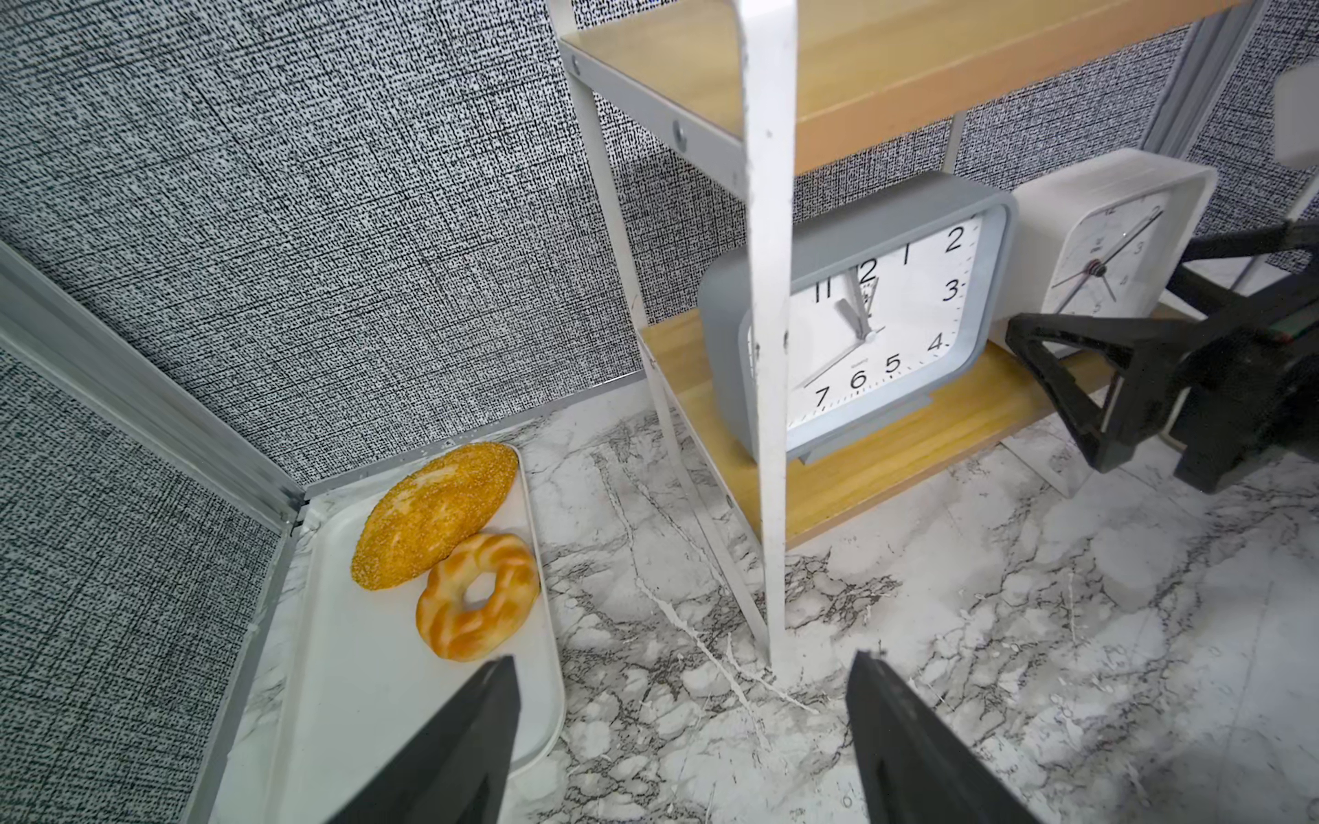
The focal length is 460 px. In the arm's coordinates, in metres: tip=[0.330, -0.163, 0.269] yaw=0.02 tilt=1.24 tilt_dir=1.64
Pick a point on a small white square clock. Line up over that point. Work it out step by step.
Small white square clock: pixel (1110, 213)
Going straight down, the gripper lands at: (738, 819)
Error right in the picture ~ 0.208 m
Error up in the picture ~ 0.189 m
Picture right, in the arm's axes = (cos(yaw), sin(yaw)) = (cos(0.02), sin(0.02)) = (1.000, 0.020)
Picture up, in the arm's axes = (-sin(yaw), cos(yaw)) = (-0.020, 1.000)
Move = error right * picture right + error up * picture up = 0.208 * (1.000, 0.020) + 0.189 * (-0.020, 1.000) = (0.204, 0.193) m
Goal = tip + move = (0.330, -0.163) + (0.204, 0.193) = (0.534, 0.030) m
Distance to move = sqrt(0.204**2 + 0.193**2) = 0.281 m
Lined up before the move (within 0.02 m)? 0.281 >= 0.02, so no
